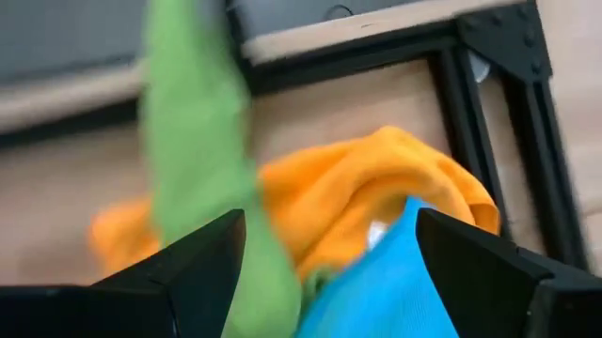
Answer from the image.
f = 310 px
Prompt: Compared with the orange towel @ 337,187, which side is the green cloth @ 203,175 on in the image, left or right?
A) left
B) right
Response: A)

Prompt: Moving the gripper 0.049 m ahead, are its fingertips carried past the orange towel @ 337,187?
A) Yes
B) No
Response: B)

